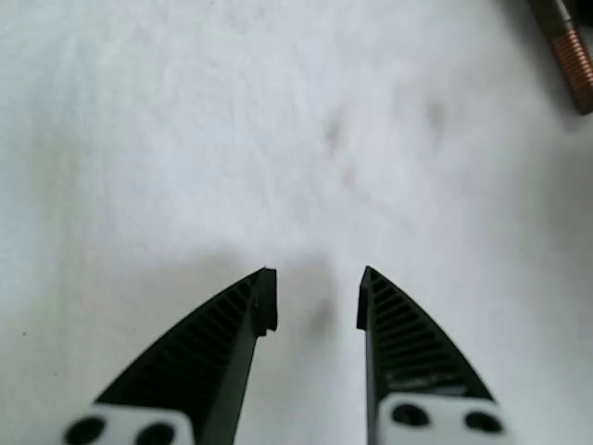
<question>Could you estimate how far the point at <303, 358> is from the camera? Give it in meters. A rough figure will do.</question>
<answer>About 0.14 meters from the camera.</answer>
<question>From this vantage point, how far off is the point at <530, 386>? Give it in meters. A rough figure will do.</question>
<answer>It's about 0.13 meters away.</answer>
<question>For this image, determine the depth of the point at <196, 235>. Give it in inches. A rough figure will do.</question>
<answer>Close to 6 inches.</answer>
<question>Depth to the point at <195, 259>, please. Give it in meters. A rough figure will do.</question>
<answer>It's 0.15 meters away.</answer>
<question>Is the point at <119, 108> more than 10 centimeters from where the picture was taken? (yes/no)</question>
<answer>yes</answer>
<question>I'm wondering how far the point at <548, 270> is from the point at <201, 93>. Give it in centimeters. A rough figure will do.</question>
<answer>14 centimeters</answer>
